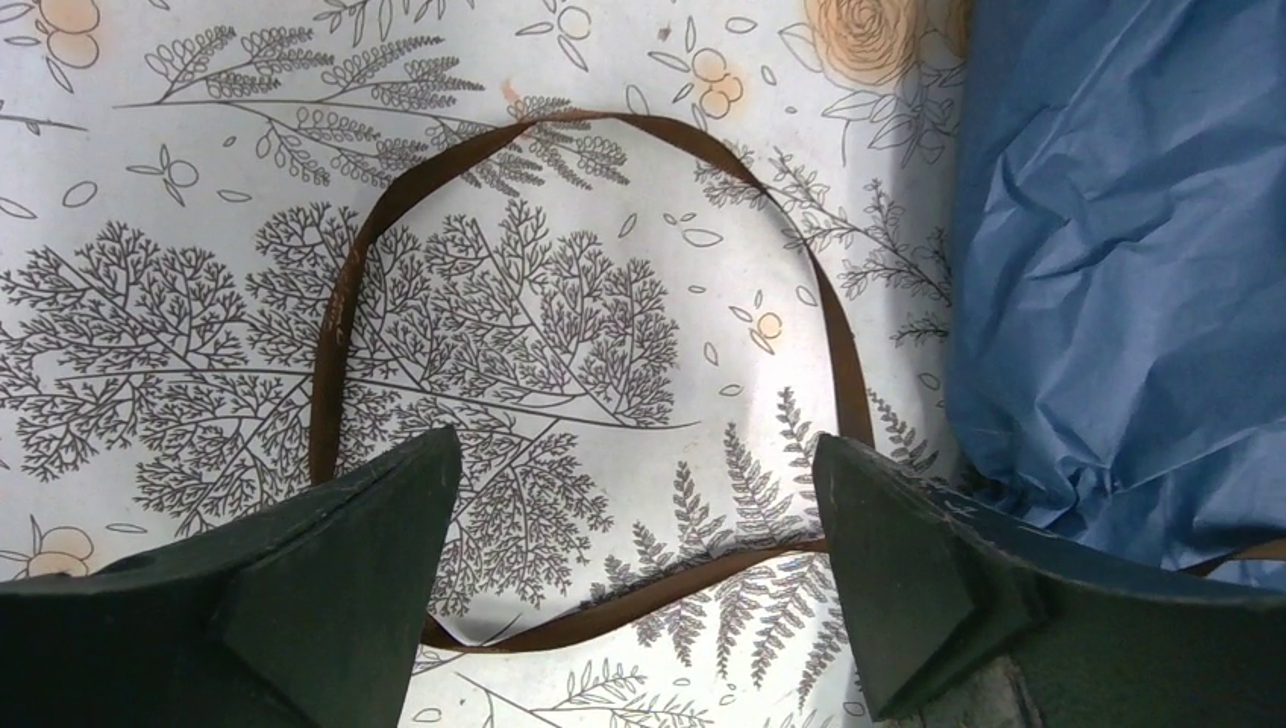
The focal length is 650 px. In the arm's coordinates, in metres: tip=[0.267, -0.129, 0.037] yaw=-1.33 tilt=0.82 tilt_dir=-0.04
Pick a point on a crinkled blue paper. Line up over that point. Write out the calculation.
Crinkled blue paper: pixel (1118, 367)
Where the gripper would land: (607, 431)
Offset right in the picture ≈ 0.119 m
Offset up in the picture ≈ 0.018 m
Picture right, in the arm's axes = (cos(yaw), sin(yaw)) = (cos(-1.33), sin(-1.33)) = (0.238, -0.971)
Picture up, in the arm's axes = (-sin(yaw), cos(yaw)) = (0.971, 0.238)
Move = offset right · picture right + offset up · picture up = 0.119 · (0.238, -0.971) + 0.018 · (0.971, 0.238) = (0.046, -0.111) m
Goal = tip + move = (0.267, -0.129) + (0.046, -0.111) = (0.313, -0.240) m
Length of the move = √(0.046² + (-0.111)²) = 0.120 m
Lined up to begin with (within 0.02 m)? 0.120 ≥ 0.02, so no
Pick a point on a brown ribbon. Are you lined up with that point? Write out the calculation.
Brown ribbon: pixel (583, 625)
Where the gripper would land: (607, 431)
Offset right in the picture ≈ -0.007 m
Offset up in the picture ≈ -0.055 m
Picture right, in the arm's axes = (cos(yaw), sin(yaw)) = (cos(-1.33), sin(-1.33)) = (0.238, -0.971)
Picture up, in the arm's axes = (-sin(yaw), cos(yaw)) = (0.971, 0.238)
Move = offset right · picture right + offset up · picture up = -0.007 · (0.238, -0.971) + (-0.055) · (0.971, 0.238) = (-0.055, -0.006) m
Goal = tip + move = (0.267, -0.129) + (-0.055, -0.006) = (0.212, -0.135) m
Length of the move = √((-0.055)² + (-0.006)²) = 0.055 m
Lined up (within 0.02 m)? 0.055 ≥ 0.02, so no
